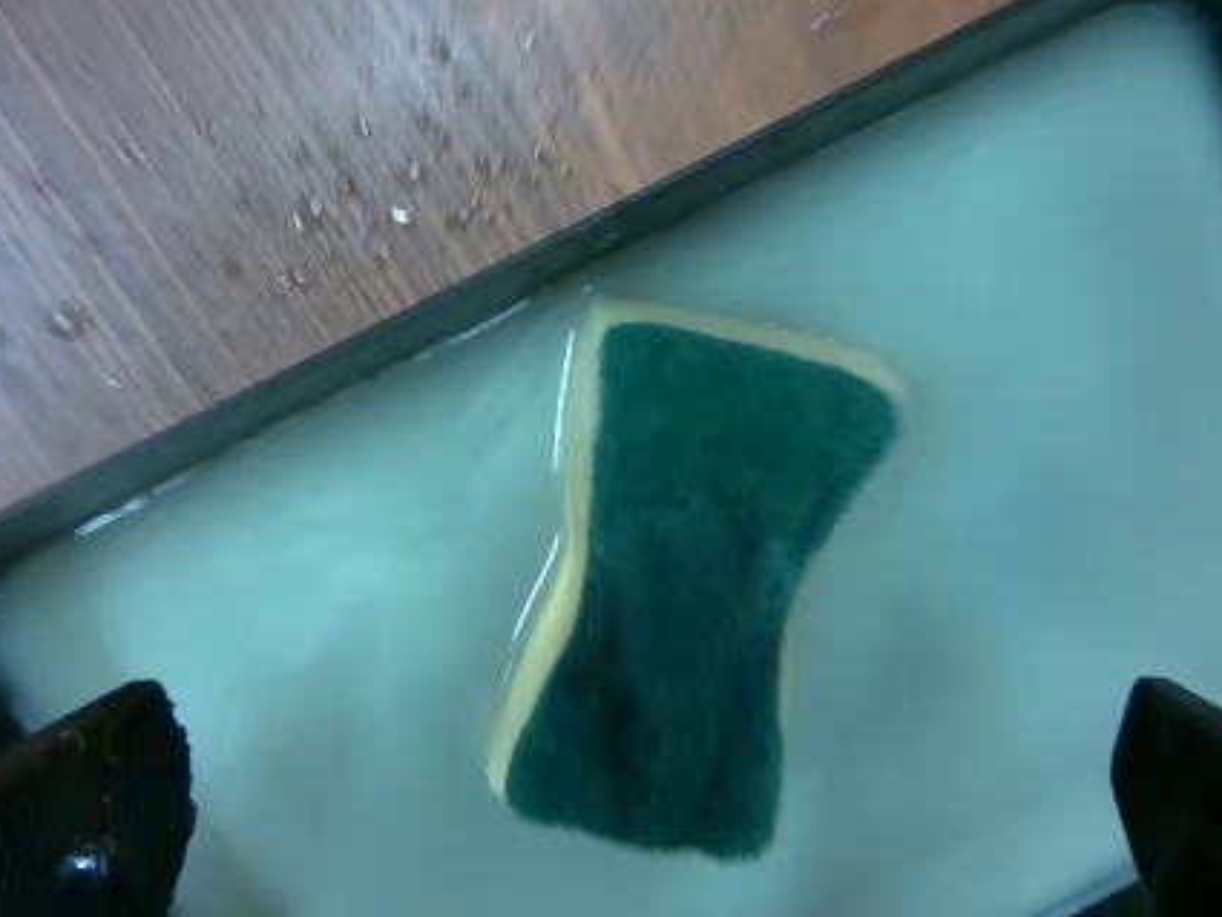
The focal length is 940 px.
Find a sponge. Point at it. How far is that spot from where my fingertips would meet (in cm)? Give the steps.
Where the fingertips would meet: at (642, 733), depth ≈ 9.5 cm
Sponge: at (728, 424), depth ≈ 17.6 cm
Ahead = object depth - fingertip depth = 17.6 - 9.5 = 8.1 cm
Right of the fingertips ≈ 1.5 cm
Down from the fingertips ≈ -3.0 cm
Straight-line distance = sqrt(ahead^2 + right^2 + down^2) = sqrt(8.1^2 + 1.5^2 + (-3.0)^2) = 8.8 cm
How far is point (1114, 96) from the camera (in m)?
0.177
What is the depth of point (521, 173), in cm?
17.0
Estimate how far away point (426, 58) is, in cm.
16.6
